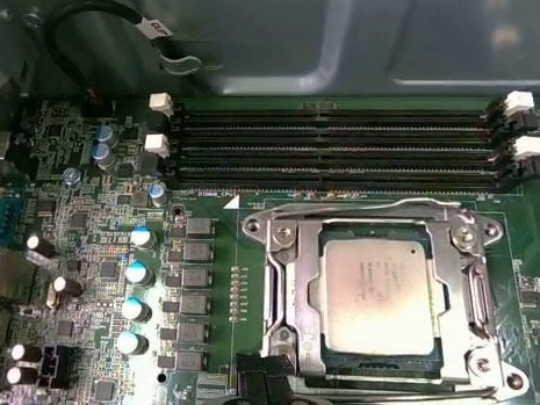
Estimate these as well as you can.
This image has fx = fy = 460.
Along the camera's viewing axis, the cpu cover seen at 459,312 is 171 mm out.
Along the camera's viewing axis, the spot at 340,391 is 166 mm out.
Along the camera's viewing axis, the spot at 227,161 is 196 mm out.
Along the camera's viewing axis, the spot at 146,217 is 192 mm out.
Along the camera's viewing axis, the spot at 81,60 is 187 mm out.
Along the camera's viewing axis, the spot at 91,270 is 184 mm out.
